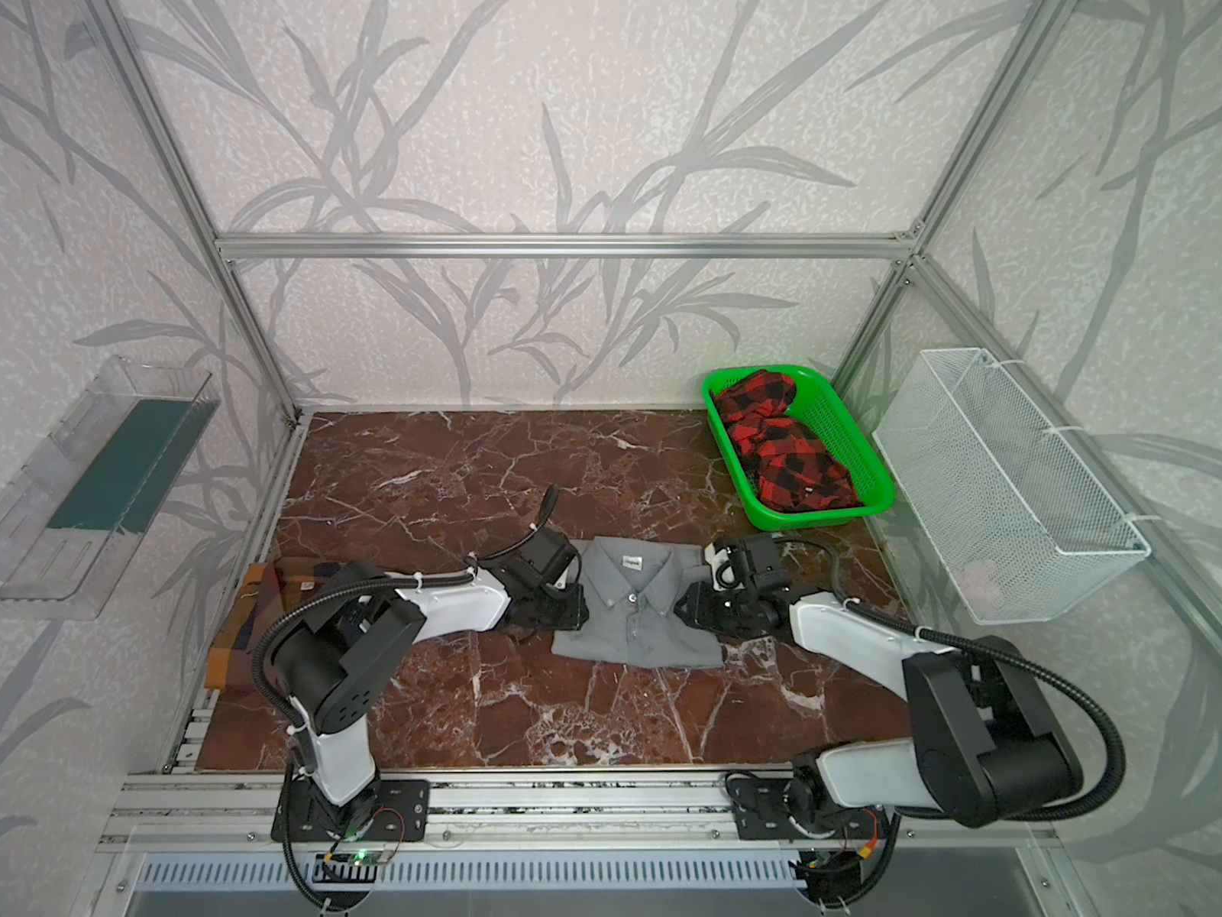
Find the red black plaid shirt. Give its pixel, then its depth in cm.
(790, 468), 106.7 cm
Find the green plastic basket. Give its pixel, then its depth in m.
(816, 406), 1.182 m
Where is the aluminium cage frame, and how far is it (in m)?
(231, 248), 0.962 m
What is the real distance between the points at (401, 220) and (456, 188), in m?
0.11
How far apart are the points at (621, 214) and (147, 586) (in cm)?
95.3
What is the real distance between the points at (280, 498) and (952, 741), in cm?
108.8
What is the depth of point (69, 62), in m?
0.70
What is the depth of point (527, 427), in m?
1.23
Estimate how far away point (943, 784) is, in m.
0.46
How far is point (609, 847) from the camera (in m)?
0.74
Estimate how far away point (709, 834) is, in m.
0.75
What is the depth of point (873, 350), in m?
1.13
